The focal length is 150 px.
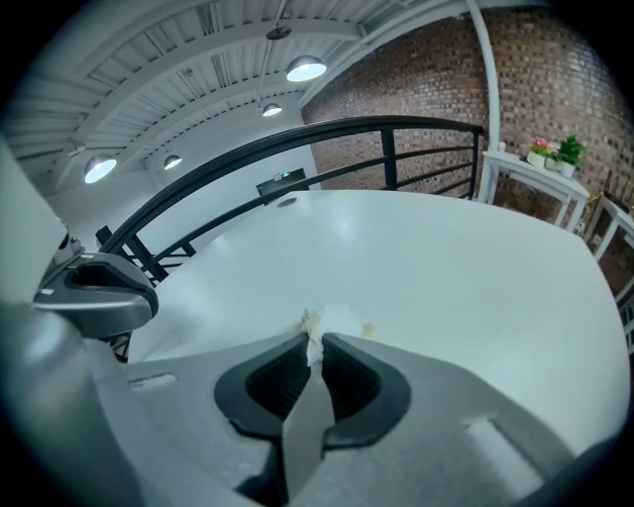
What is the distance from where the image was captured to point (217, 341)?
13.4cm

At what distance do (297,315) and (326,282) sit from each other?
4.7 cm

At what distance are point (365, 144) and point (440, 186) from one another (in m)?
1.803

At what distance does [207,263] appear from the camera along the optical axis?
11.33 inches

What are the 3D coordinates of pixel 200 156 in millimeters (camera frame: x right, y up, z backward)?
(-3390, 2861, -3423)

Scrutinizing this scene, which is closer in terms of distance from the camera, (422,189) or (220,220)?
(220,220)

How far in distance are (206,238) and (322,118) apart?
4810 millimetres

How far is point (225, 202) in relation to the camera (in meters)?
4.402

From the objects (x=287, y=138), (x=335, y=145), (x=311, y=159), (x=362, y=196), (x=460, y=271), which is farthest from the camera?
(x=311, y=159)

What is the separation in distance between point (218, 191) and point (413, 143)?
16.707 feet

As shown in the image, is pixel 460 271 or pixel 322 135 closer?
pixel 460 271

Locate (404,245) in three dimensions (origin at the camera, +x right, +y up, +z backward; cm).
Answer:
(10.7, 1.0, -17.4)

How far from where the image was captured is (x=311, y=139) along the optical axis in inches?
22.34

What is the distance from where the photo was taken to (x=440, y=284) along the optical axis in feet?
0.395

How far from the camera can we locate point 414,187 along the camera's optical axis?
2277 millimetres

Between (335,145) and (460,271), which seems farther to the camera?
(335,145)

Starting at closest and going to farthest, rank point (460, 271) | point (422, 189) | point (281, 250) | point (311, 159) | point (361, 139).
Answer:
point (460, 271) → point (281, 250) → point (422, 189) → point (361, 139) → point (311, 159)

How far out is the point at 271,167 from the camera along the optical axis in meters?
4.769

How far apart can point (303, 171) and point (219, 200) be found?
3.113 metres

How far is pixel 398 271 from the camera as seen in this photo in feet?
0.485

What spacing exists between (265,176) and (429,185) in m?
4.836

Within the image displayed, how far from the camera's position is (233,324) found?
5.85 inches

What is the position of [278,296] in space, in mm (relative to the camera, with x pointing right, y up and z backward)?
(-44, -48, -166)
